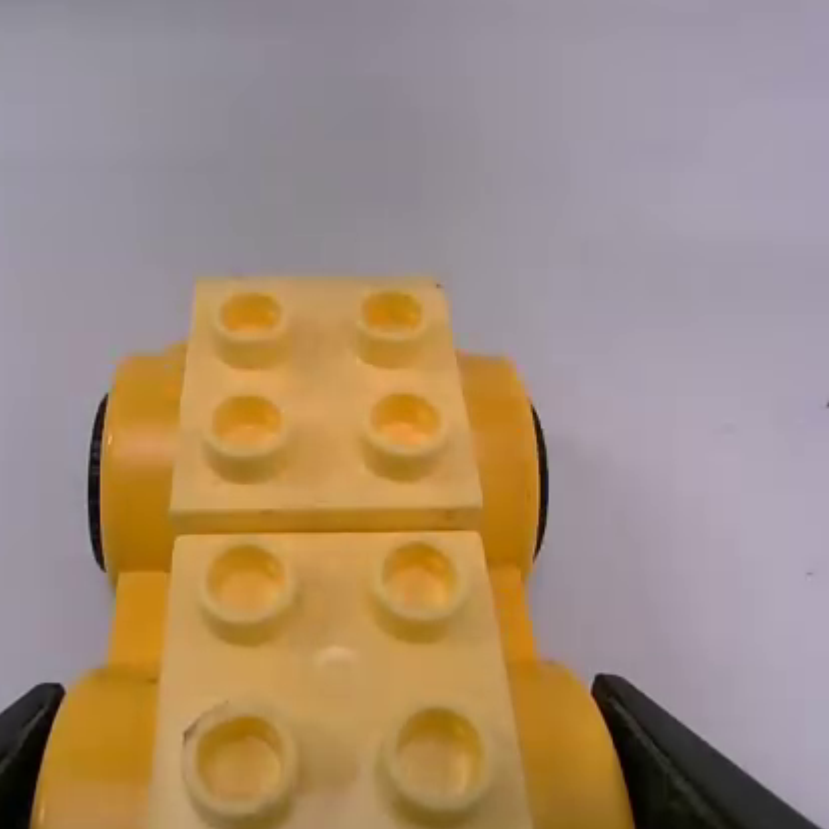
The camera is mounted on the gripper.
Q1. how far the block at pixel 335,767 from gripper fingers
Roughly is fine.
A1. 0.03 m in a straight line.

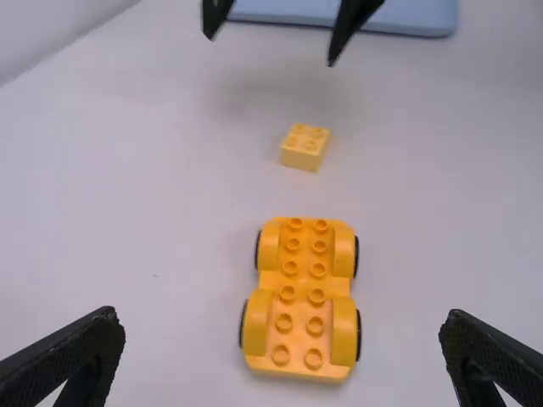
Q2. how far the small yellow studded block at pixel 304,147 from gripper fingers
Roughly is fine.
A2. 0.19 m in a straight line.

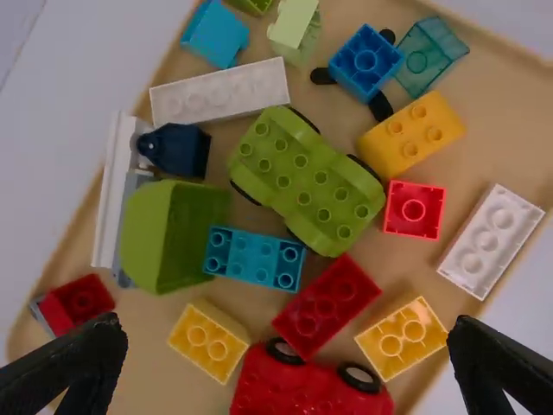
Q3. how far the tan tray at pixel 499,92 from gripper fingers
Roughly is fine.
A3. 0.21 m in a straight line.

